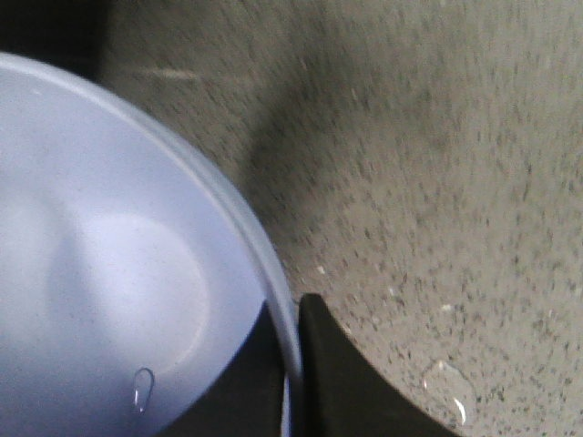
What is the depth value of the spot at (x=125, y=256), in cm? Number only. 15.1
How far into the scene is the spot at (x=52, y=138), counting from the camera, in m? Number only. 0.130
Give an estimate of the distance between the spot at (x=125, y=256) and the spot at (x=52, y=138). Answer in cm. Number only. 4.4
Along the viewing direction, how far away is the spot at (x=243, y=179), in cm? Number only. 23.5
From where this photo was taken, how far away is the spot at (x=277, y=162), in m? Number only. 0.235
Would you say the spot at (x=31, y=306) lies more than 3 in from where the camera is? yes
